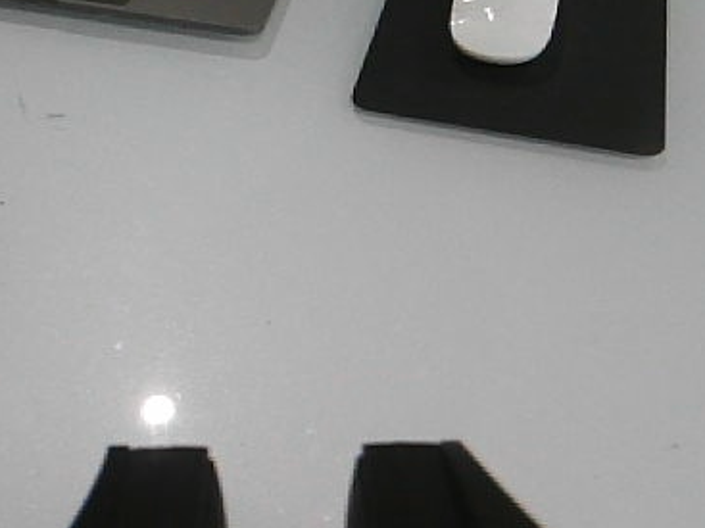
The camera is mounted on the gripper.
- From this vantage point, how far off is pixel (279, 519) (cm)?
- Around 35.8 cm.
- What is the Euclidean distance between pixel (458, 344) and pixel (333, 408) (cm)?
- Around 6.4 cm.
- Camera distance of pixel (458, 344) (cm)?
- Around 41.8 cm.
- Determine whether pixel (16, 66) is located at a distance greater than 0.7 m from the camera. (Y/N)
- N.
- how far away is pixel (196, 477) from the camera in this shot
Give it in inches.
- Around 3.9 in.
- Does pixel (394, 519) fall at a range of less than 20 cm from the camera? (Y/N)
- Y.
